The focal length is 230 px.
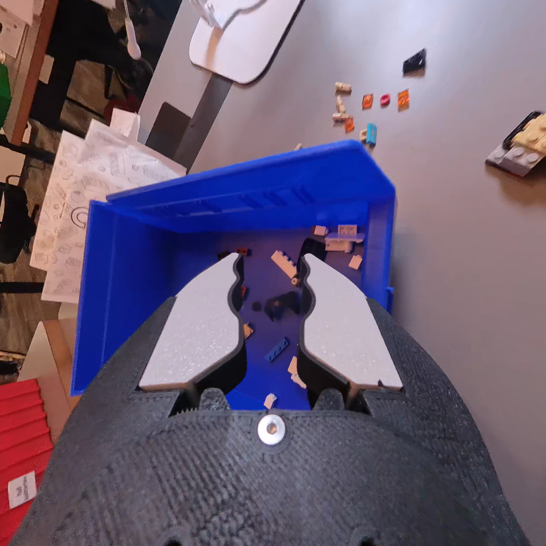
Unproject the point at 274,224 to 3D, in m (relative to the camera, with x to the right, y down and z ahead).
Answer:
(0.001, -0.049, 0.228)

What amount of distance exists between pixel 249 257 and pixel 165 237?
0.14 metres

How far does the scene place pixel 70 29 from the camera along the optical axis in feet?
3.59

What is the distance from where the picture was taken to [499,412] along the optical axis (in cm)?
15.0

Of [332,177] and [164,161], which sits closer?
[332,177]

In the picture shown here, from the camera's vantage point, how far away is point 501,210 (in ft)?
0.51

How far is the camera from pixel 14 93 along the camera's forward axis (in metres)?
1.03

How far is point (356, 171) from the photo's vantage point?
0.414 ft

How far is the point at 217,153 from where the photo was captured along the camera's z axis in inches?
11.73

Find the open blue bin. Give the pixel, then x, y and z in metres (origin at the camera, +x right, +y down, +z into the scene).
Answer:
(124,266), at (-0.180, -0.008, 0.277)

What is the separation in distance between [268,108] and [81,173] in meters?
0.24

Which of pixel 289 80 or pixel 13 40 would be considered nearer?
pixel 289 80

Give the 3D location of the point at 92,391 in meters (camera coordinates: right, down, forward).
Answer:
(-0.048, 0.031, 0.060)

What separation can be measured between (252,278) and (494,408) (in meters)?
0.21

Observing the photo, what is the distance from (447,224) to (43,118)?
173.3cm

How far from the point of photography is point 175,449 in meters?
0.05

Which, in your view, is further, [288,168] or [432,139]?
[432,139]

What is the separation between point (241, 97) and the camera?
0.28 m
